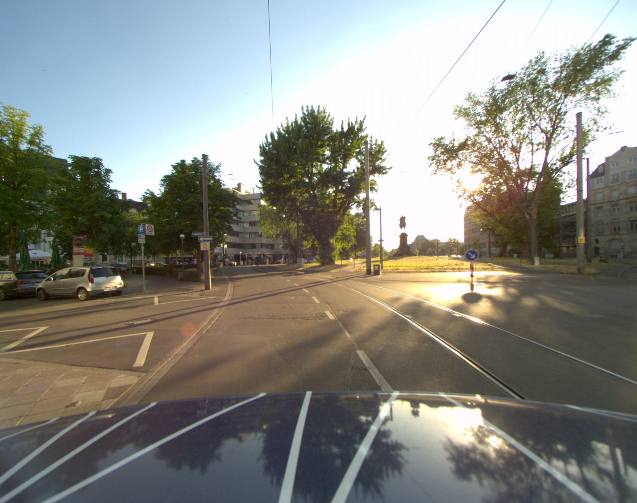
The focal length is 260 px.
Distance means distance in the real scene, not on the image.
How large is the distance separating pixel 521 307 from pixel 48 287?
18.4 m

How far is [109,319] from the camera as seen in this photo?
318 inches

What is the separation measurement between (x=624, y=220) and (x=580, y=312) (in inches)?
3336

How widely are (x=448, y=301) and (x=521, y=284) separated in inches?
260

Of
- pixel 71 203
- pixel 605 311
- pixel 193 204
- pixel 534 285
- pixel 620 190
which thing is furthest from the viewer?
pixel 620 190

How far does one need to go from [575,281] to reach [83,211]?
2758cm

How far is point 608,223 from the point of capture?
2561 inches

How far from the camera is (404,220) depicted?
2553 inches

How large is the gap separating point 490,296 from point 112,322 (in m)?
12.7

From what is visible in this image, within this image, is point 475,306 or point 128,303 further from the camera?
point 128,303

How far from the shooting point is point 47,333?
21.2ft

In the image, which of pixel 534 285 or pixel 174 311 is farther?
pixel 534 285

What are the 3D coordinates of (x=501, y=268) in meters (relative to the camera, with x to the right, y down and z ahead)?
(17.50, 1.64, 25.35)

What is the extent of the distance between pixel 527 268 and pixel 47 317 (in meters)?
32.4

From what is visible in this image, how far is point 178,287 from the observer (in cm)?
1612

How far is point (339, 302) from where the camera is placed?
9.21 meters

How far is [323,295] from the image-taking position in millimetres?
11005

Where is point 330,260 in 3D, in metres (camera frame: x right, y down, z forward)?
(1.63, 1.17, 35.30)

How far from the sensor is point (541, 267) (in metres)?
24.7

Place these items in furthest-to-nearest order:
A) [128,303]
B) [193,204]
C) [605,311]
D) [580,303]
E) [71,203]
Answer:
[193,204] > [71,203] > [128,303] > [580,303] > [605,311]

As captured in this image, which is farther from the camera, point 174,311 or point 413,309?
point 174,311

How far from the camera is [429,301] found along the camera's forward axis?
29.5 feet

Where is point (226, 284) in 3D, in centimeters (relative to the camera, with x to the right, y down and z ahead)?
(-636, 231, 1746)
